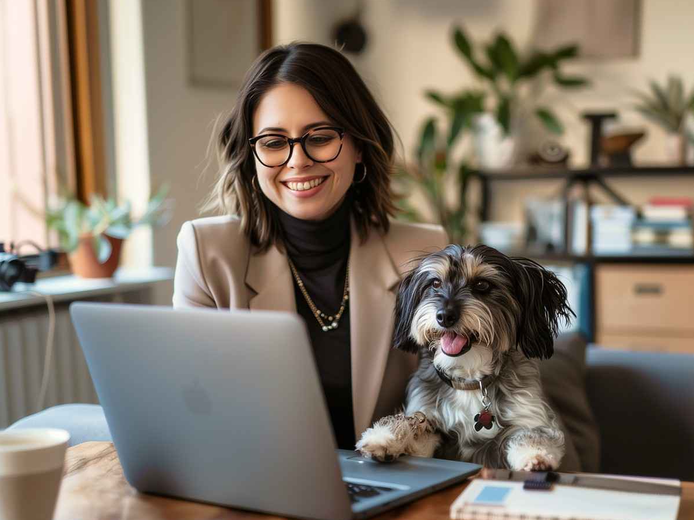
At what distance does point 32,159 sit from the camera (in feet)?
11.4

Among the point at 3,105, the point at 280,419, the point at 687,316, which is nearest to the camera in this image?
the point at 280,419

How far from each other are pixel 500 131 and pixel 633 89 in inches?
31.2

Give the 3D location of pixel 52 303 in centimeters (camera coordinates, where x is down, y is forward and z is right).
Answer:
(15, 292, -100)

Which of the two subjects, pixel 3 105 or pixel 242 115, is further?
pixel 3 105

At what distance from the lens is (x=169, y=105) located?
3.84m

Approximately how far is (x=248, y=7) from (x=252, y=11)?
0.05 m

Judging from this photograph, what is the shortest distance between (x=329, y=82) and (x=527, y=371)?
0.66m

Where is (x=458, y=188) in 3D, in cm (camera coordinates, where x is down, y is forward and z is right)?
(-39, 465, 60)

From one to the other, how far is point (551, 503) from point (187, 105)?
3.30 metres

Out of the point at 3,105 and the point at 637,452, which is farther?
the point at 3,105

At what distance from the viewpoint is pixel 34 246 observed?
300cm

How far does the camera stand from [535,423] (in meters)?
1.32

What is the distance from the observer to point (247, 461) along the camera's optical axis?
38.3 inches

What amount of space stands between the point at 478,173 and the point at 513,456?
3.41 meters

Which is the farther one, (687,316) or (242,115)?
(687,316)

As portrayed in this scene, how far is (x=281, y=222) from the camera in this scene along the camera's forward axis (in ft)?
5.91

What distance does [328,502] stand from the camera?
94cm

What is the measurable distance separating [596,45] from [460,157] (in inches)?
37.0

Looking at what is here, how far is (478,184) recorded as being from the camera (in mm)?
4848

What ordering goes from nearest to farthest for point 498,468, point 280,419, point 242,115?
point 280,419 → point 498,468 → point 242,115

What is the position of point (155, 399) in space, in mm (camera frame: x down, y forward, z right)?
(164, 1011, -224)

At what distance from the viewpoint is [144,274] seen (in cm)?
346
